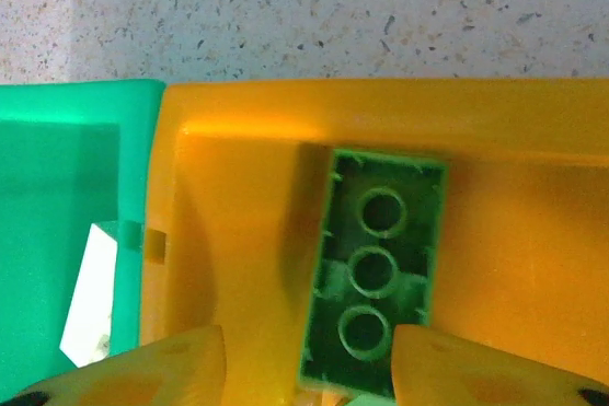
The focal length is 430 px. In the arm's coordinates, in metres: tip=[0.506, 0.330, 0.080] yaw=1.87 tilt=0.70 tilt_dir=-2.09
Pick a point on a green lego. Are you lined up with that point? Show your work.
Green lego: at (377, 271)
Going straight down, the gripper lands at: (358, 317)
Offset right in the image ≈ 0.005 m
Offset up in the image ≈ 0.012 m
Image right, in the arm's axes = (cos(yaw), sin(yaw)) = (cos(1.87), sin(1.87)) = (-0.295, 0.956)
Image up, in the arm's axes = (-sin(yaw), cos(yaw)) = (-0.956, -0.295)
Move = offset right * image right + offset up * image up = 0.005 * (-0.295, 0.956) + 0.012 * (-0.956, -0.295) = (-0.013, 0.001) m
Target = tip + move = (0.506, 0.330) + (-0.013, 0.001) = (0.493, 0.331) m
Length of the move = sqrt((-0.013)^2 + 0.001^2) = 0.013 m
Lined up (within 0.02 m)? 0.013 < 0.02, so yes
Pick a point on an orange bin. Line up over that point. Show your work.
Orange bin: at (234, 206)
Going straight down, the gripper lands at: (358, 317)
Offset right in the image ≈ -0.018 m
Offset up in the image ≈ 0.031 m
Image right, in the arm's axes = (cos(yaw), sin(yaw)) = (cos(1.87), sin(1.87)) = (-0.295, 0.956)
Image up, in the arm's axes = (-sin(yaw), cos(yaw)) = (-0.956, -0.295)
Move = offset right * image right + offset up * image up = -0.018 * (-0.295, 0.956) + 0.031 * (-0.956, -0.295) = (-0.024, -0.026) m
Target = tip + move = (0.506, 0.330) + (-0.024, -0.026) = (0.482, 0.304) m
Length of the move = sqrt((-0.024)^2 + (-0.026)^2) = 0.035 m
Lined up before moving (within 0.02 m)? 0.035 >= 0.02, so no
